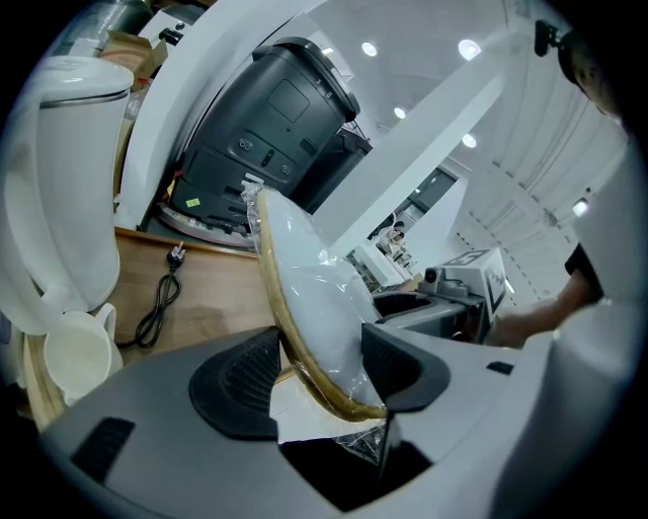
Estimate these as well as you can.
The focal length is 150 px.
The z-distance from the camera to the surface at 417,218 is 507.9 cm.
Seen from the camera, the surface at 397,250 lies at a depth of 317.6 cm.
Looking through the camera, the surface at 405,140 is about 58.0 cm away.
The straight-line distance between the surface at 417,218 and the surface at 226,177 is 612.6 cm.
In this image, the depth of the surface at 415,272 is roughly 459.5 cm.
